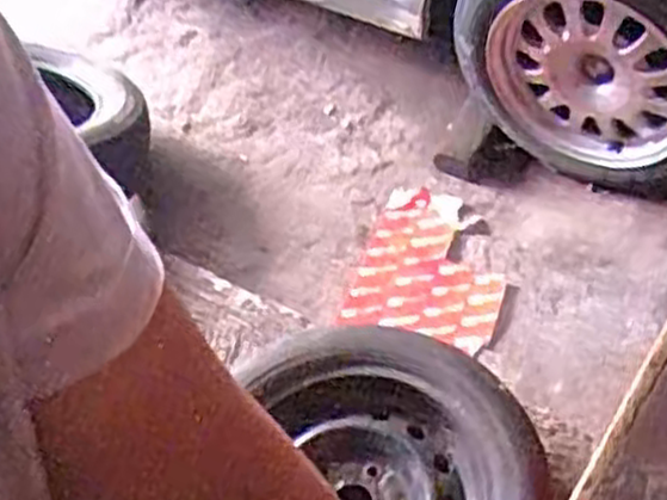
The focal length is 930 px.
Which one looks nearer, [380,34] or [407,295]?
[407,295]

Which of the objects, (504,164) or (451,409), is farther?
(504,164)

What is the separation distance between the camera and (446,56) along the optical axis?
182.1cm

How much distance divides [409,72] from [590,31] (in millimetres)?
471

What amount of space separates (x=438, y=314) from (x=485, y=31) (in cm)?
53.4

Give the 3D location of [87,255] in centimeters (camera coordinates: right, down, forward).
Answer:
(-7.7, 0.2, 29.9)

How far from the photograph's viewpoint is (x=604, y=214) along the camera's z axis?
1.770m

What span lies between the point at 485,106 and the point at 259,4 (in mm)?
622

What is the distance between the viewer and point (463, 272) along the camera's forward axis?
5.644 ft

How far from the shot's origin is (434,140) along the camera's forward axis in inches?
75.97

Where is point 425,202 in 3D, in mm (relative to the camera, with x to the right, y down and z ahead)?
(181, -94, 1814)

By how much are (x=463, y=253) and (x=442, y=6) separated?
1.567 feet

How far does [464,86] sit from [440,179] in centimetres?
19.1

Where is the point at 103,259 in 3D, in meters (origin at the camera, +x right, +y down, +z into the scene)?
(-0.073, 0.003, 0.304)

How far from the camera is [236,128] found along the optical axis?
2025mm

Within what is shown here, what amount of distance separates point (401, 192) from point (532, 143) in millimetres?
277

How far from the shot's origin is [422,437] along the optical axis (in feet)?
4.311

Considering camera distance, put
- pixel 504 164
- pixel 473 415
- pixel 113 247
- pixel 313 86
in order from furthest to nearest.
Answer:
pixel 313 86 → pixel 504 164 → pixel 473 415 → pixel 113 247

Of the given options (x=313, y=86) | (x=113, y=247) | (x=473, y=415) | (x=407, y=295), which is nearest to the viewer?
(x=113, y=247)

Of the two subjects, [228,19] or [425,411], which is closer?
[425,411]

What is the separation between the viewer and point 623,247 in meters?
1.725

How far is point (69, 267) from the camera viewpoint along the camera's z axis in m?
0.293

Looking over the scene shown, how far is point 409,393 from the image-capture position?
4.403 feet
